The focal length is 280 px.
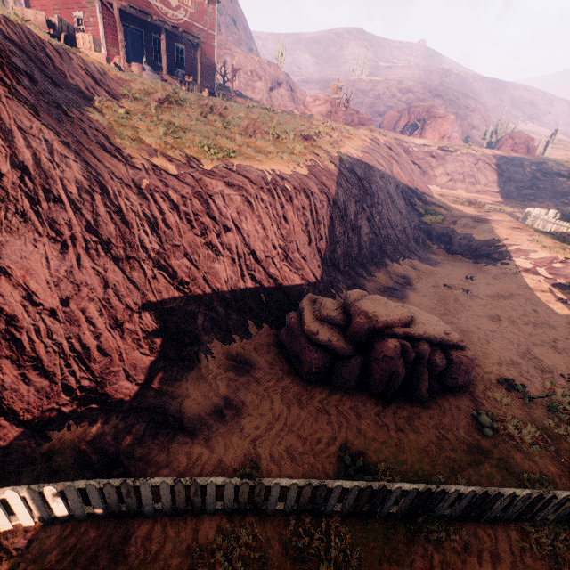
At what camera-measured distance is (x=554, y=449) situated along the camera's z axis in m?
6.81

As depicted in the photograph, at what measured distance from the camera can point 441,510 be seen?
505cm

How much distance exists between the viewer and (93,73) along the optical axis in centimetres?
1167

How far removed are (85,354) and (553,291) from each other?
817 inches

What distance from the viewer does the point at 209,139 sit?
1108 cm

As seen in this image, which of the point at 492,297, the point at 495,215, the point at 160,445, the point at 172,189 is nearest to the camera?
the point at 160,445

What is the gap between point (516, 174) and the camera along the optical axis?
120ft

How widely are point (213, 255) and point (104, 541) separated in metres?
6.64

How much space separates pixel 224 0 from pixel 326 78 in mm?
30396

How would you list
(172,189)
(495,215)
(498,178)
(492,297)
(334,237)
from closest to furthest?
(172,189)
(334,237)
(492,297)
(495,215)
(498,178)

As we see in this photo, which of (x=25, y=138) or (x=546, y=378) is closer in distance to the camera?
(x=25, y=138)

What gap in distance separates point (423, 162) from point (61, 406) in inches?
1666

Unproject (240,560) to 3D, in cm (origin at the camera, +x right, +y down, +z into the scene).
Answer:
(-69, 421, 436)

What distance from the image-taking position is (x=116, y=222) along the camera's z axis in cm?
718

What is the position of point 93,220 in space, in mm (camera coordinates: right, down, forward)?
(-4577, -1540, 6797)

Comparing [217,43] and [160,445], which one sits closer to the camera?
[160,445]

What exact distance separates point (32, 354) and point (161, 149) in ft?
23.2

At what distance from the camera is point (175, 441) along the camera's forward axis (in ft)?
19.1

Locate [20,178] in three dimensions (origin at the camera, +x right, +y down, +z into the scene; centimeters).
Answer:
(-552, -222, 594)

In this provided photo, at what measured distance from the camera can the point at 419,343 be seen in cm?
743

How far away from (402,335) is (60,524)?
7536 millimetres

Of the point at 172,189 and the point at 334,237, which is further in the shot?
the point at 334,237

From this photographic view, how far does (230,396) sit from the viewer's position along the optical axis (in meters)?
6.96
